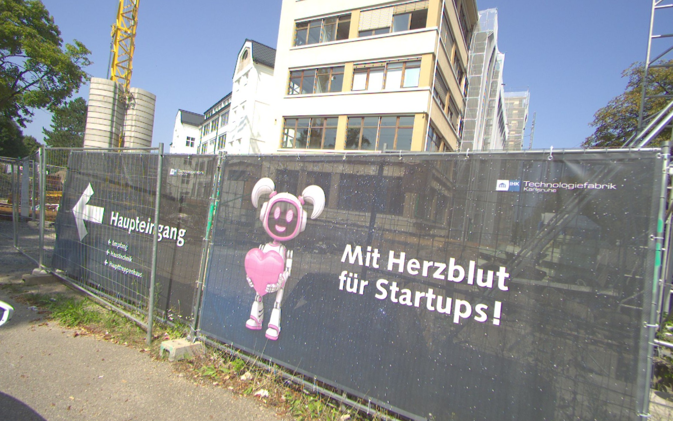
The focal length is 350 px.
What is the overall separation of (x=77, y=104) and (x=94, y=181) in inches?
3406

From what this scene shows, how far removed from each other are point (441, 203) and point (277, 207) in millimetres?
1465

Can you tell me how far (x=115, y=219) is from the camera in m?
4.52

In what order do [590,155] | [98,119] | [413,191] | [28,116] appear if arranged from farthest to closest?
[28,116]
[98,119]
[413,191]
[590,155]

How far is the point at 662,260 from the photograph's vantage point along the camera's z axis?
5.76 feet

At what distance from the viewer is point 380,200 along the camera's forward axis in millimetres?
2619

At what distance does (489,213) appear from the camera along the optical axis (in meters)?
2.21

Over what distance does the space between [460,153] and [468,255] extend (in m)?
0.66

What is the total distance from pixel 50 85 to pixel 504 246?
2308 cm

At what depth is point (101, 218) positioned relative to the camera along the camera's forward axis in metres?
4.63

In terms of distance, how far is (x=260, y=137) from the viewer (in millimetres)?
40171

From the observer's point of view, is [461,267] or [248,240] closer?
[461,267]

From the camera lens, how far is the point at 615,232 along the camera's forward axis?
1867mm

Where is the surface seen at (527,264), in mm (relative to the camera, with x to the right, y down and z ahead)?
(1137, 256, 2076)

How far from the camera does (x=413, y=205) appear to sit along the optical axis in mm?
2474

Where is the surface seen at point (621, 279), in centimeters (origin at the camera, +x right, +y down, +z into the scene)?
(149, 30, 182)

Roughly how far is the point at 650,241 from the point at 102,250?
5.42 metres

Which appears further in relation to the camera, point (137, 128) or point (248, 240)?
point (137, 128)

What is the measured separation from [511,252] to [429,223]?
0.54m

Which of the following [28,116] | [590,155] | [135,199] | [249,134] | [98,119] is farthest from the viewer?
[249,134]

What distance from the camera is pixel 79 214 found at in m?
5.04

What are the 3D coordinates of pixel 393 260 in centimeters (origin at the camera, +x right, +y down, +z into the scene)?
(40, 28, 249)

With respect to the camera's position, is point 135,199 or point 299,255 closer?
point 299,255
